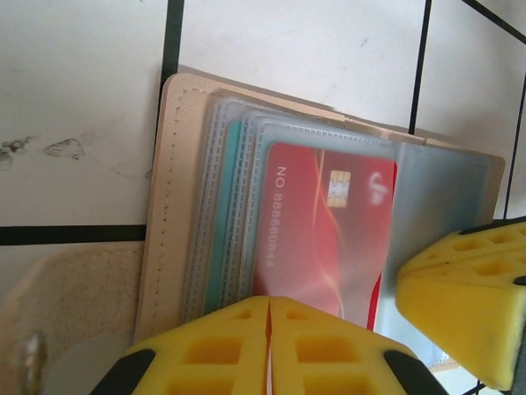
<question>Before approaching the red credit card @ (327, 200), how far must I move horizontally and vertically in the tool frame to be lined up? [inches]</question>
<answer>You'd move 0.7 inches right and 0.9 inches up.</answer>
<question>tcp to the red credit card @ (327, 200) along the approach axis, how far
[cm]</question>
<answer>Still 2.1 centimeters.</answer>
